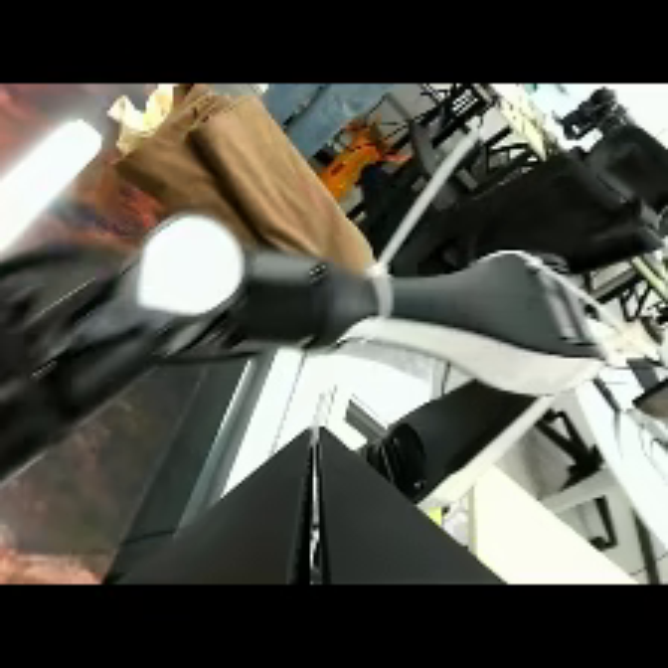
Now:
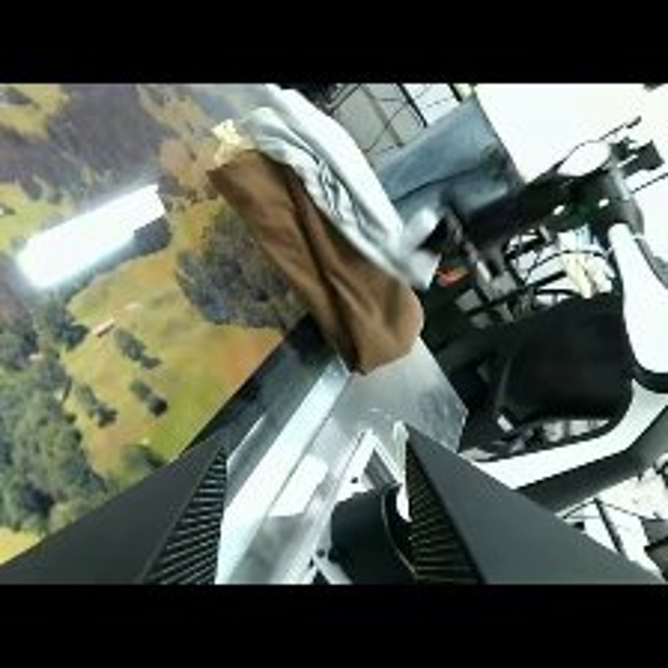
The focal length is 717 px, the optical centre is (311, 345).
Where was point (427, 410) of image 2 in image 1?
hidden
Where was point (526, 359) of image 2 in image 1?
[488, 237]
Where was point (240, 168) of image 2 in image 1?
[145, 156]
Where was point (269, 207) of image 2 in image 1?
[187, 187]
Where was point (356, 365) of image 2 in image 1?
hidden
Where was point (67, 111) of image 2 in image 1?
out of view
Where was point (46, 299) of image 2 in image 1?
out of view
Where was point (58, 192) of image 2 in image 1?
out of view
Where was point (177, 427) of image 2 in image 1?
hidden
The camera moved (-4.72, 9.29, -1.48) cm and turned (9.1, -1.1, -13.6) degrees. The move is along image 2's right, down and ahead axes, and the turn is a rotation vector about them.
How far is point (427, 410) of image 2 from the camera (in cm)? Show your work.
In image 1: hidden, so can't triangulate
Estimated depth ≈ 114.3 cm
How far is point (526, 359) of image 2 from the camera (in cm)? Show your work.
In image 1: (488, 237)
Lens distortion: small
Corrected for the turn = (488, 237) rotated by (-9.1, 1.1, 13.6) degrees = (508, 396)
Shift in y = 396 − 359 = 37 px
Pixels from centre = 396 − 345 = 51 px
Depth = (focal length × move down − pixels from centre × move ahead) / shift = (717 × 9.29 − 51 × (-1.48)) / 37 = (6660.93 − (-75.48)) / 37 = 6736.41 / 37 = 182.1 cm
